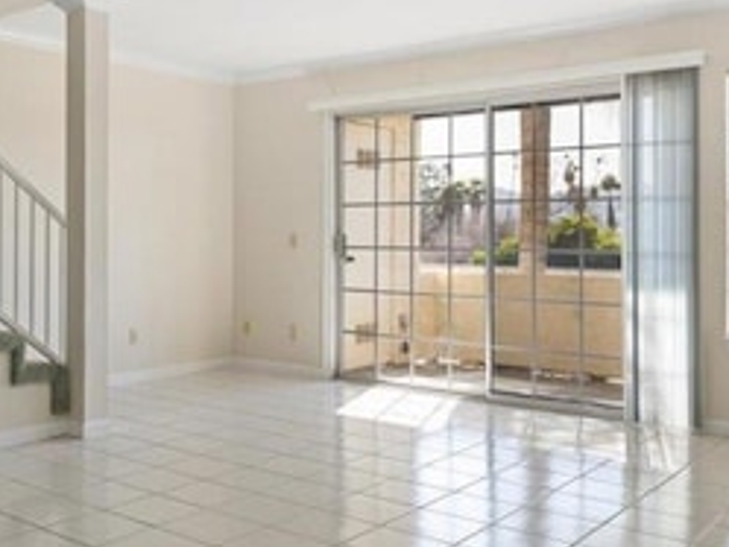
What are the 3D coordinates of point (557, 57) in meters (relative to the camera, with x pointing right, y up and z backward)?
(1.26, 1.49, -6.36)

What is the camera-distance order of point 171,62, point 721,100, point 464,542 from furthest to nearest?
1. point 171,62
2. point 721,100
3. point 464,542

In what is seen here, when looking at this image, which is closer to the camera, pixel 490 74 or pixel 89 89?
pixel 89 89

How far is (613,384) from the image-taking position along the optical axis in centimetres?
679

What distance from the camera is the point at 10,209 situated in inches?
223

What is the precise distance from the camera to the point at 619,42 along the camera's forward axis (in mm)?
6141

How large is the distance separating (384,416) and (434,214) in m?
1.83

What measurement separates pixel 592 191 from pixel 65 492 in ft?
13.6

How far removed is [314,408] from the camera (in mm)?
6239

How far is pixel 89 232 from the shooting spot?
500cm

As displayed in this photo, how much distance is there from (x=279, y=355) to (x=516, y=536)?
13.7ft

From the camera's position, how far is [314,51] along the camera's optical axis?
6848 mm

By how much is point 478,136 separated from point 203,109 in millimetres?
2400

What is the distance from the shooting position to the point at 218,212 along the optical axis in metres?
7.78

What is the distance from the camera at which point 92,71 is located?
4.97m

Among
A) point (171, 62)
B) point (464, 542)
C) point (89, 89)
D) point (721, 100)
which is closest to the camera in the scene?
point (464, 542)

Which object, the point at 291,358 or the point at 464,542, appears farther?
the point at 291,358

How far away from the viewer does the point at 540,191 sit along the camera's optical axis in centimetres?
663

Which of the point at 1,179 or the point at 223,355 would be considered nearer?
the point at 1,179

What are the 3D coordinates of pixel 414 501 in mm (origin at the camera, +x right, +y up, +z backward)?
(192, -1036, -4169)

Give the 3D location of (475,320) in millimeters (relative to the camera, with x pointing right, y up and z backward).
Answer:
(794, -351, -7105)

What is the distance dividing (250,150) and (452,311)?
7.49ft

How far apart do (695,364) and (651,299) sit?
0.45 meters
